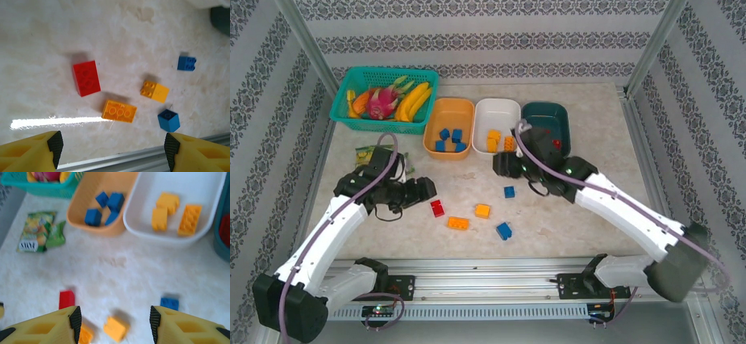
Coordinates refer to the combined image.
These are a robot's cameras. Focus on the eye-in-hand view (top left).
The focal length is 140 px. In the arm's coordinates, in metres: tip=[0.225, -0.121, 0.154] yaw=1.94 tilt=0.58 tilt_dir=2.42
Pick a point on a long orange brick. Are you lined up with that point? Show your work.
Long orange brick: pixel (119, 111)
Where the gripper would land: (66, 93)
Offset right in the image ≈ 0.082 m
Offset up in the image ≈ -0.036 m
Image right, in the arm's axes = (cos(yaw), sin(yaw)) = (cos(1.94), sin(1.94)) = (-0.361, 0.933)
Image up, in the arm's axes = (-sin(yaw), cos(yaw)) = (-0.933, -0.361)
Move = offset right × image right + offset up × image up = 0.082 × (-0.361, 0.933) + (-0.036) × (-0.933, -0.361) = (0.004, 0.090) m
Goal = tip + move = (0.225, -0.121) + (0.004, 0.090) = (0.229, -0.031) m
Length of the move = √(0.004² + 0.090²) = 0.090 m
Lined up (within 0.02 m)? 0.090 ≥ 0.02, so no
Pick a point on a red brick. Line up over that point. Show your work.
Red brick: pixel (86, 78)
Where the gripper would land: (66, 93)
Offset right in the image ≈ 0.025 m
Offset up in the image ≈ 0.025 m
Image right, in the arm's axes = (cos(yaw), sin(yaw)) = (cos(1.94), sin(1.94)) = (-0.361, 0.933)
Image up, in the arm's axes = (-sin(yaw), cos(yaw)) = (-0.933, -0.361)
Move = offset right × image right + offset up × image up = 0.025 × (-0.361, 0.933) + 0.025 × (-0.933, -0.361) = (-0.032, 0.014) m
Goal = tip + move = (0.225, -0.121) + (-0.032, 0.014) = (0.193, -0.107) m
Length of the move = √((-0.032)² + 0.014²) = 0.035 m
Lined up to begin with (within 0.02 m)? 0.035 ≥ 0.02, so no
